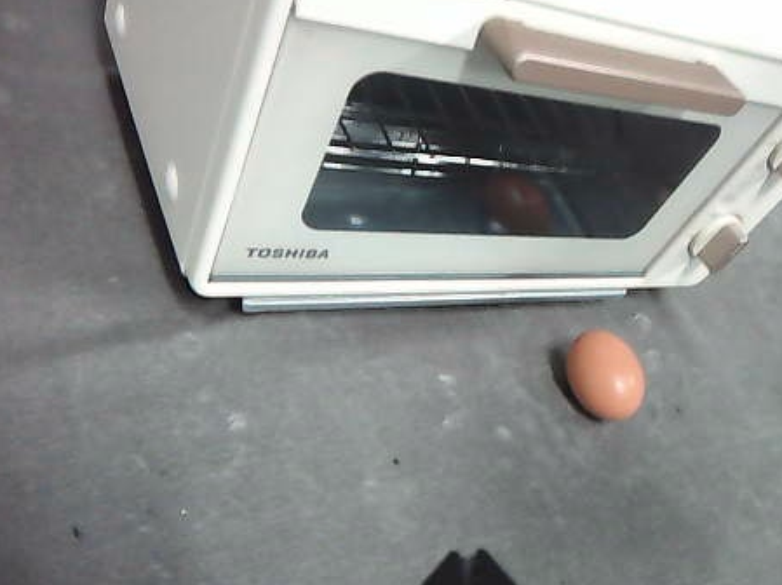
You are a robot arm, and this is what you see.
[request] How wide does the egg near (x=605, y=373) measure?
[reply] Approximately 55mm
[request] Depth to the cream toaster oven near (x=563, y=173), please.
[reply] Approximately 418mm
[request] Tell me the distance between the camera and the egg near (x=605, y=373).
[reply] Approximately 471mm
